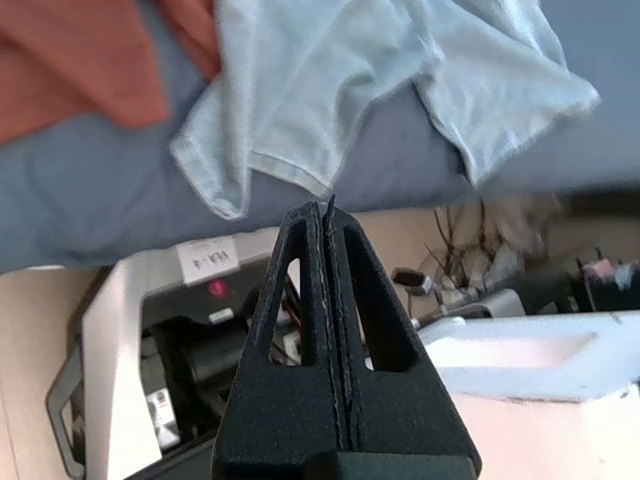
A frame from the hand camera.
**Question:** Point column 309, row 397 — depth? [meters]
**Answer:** It's about 0.077 meters away.

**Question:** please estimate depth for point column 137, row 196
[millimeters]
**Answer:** Point column 137, row 196 sits about 442 millimeters away.

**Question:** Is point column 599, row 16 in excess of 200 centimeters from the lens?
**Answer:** no

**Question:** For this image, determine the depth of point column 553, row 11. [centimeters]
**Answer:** Approximately 78.3 centimeters.

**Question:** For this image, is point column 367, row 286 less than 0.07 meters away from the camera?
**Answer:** no

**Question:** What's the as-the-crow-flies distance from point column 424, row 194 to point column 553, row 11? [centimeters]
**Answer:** About 38.0 centimeters apart.

